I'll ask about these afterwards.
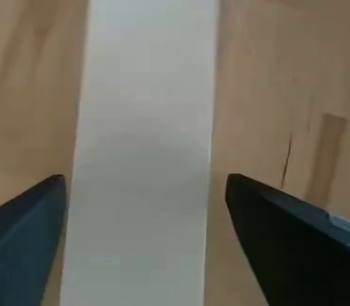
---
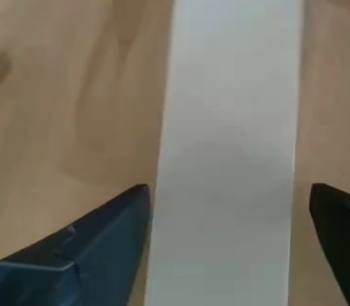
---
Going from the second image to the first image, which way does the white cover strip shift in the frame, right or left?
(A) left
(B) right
A
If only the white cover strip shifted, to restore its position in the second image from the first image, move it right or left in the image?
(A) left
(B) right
B
